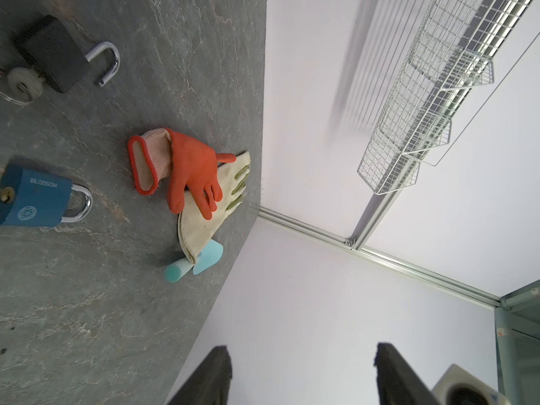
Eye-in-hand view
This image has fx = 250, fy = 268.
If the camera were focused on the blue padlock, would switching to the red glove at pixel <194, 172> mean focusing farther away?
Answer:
Yes
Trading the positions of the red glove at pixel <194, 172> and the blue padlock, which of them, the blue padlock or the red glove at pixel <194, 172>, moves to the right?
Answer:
The blue padlock
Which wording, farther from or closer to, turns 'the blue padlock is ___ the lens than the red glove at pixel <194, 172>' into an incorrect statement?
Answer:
Farther from
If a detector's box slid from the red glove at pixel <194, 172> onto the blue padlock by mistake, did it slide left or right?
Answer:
Left
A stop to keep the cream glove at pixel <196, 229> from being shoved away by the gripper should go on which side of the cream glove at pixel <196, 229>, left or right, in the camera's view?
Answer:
Left
